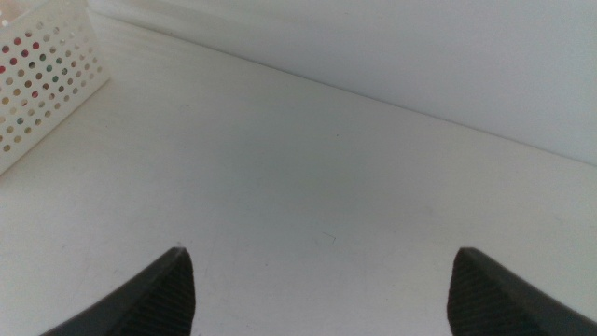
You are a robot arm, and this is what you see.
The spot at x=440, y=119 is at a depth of 56 centimetres.
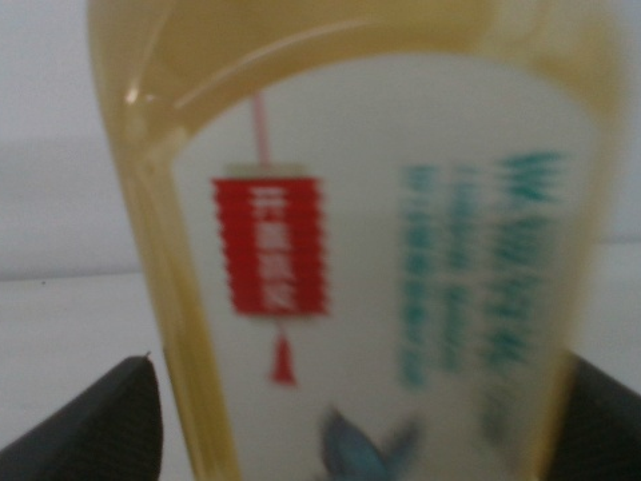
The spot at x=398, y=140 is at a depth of 25 centimetres.
